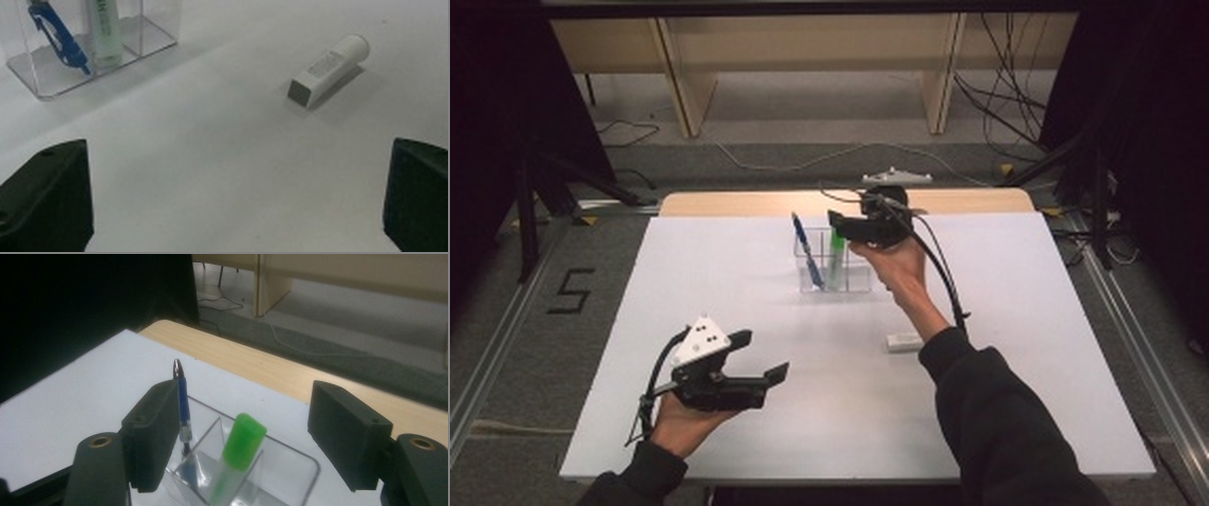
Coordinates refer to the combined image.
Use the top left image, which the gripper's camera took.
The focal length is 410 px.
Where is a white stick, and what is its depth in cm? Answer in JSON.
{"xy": [330, 70], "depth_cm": 30.9}
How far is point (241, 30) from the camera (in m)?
0.373
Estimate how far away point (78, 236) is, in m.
0.087
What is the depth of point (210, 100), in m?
0.301
